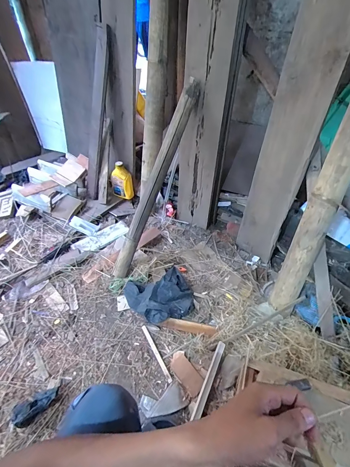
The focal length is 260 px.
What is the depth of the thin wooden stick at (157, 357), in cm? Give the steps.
Edge pixels: (142, 325), (171, 383)
True size ≈ 20.8 cm
Size in pixels = √((171 - 142)² + (383 - 325)²) = 65 px
Distance from the camera = focal length × true size / size in pixels = 260 × 20.8 / 65 = 83.2 cm
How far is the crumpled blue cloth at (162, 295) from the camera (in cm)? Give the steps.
Edge pixels: (129, 307), (191, 288)
True size ≈ 24.0 cm
Size in pixels = √((191 - 129)² + (307 - 288)²) = 65 px
Distance from the camera = focal length × true size / size in pixels = 260 × 24.0 / 65 = 96.0 cm
